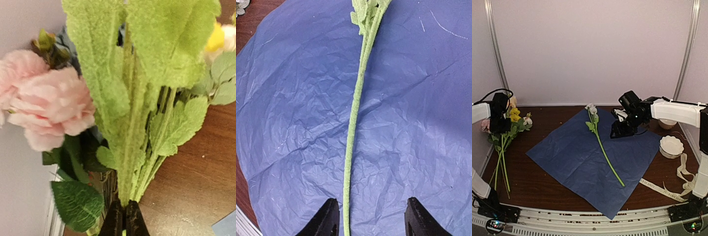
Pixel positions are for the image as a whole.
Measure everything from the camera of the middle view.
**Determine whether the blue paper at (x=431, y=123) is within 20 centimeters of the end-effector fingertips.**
yes

